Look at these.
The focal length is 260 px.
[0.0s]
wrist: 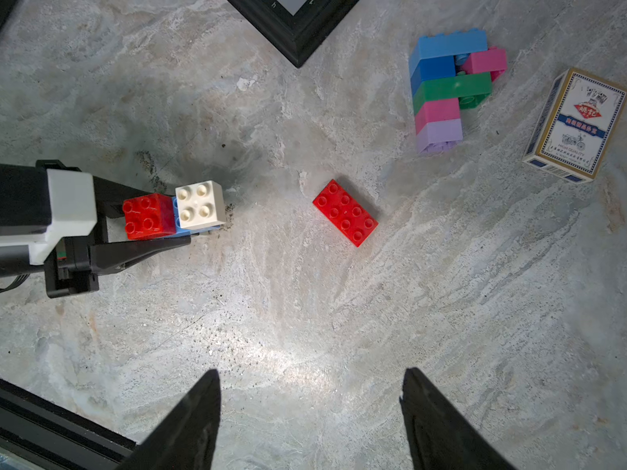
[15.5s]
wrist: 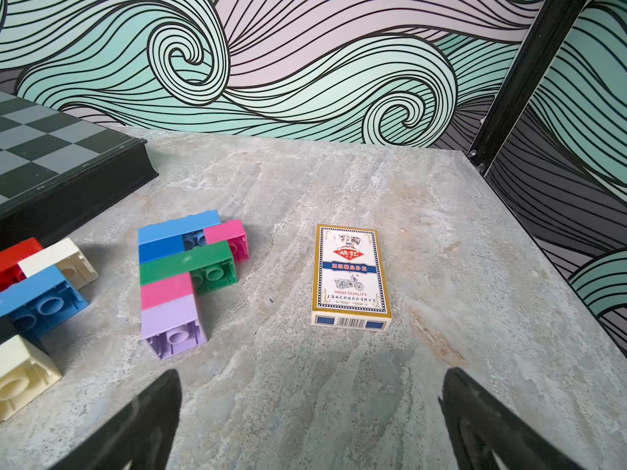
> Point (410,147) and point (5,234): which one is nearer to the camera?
The nearer one is point (5,234).
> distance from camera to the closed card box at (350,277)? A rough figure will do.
Estimated at 8 inches.
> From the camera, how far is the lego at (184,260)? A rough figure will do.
Looks like 8 inches.
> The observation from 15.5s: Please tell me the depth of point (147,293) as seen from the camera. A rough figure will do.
It's 7 inches away.
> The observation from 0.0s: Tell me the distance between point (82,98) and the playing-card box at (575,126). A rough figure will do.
My estimate is 20 inches.
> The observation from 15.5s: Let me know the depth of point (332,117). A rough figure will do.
That's 17 inches.
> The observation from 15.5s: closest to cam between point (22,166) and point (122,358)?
Pretty sure it's point (122,358).
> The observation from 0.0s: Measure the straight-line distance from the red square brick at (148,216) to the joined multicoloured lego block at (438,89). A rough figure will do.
That's roughly 11 inches.
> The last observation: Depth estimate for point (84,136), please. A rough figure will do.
Looks like 11 inches.
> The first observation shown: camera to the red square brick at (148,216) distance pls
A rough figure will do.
The depth is 9 inches.
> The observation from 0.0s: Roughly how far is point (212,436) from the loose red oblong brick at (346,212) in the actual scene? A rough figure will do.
~8 inches
